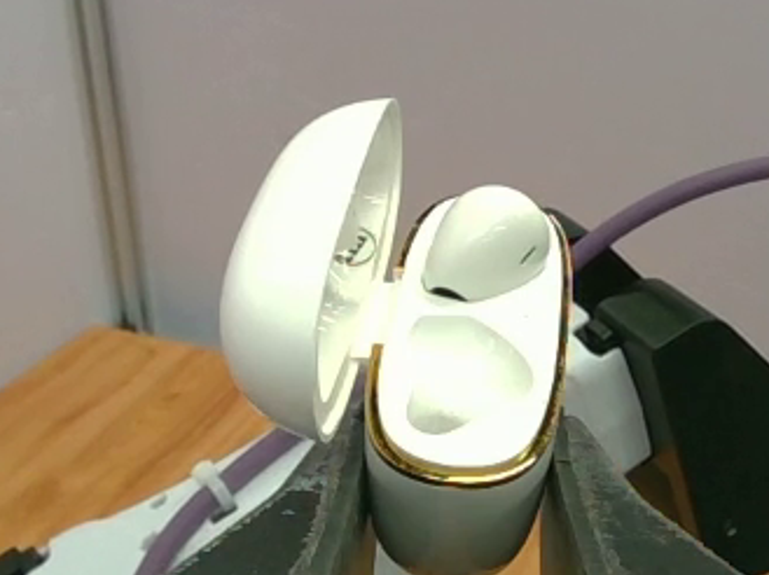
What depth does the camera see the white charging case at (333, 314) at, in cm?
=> 12.1 centimeters
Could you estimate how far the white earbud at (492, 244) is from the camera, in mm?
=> 128 millimeters
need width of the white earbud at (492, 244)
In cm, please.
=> 1.4 centimeters
